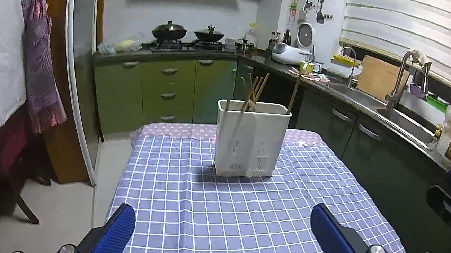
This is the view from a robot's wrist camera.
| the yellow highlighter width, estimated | Not in frame |
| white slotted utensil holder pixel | (252, 141) |
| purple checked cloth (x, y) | (231, 231) |
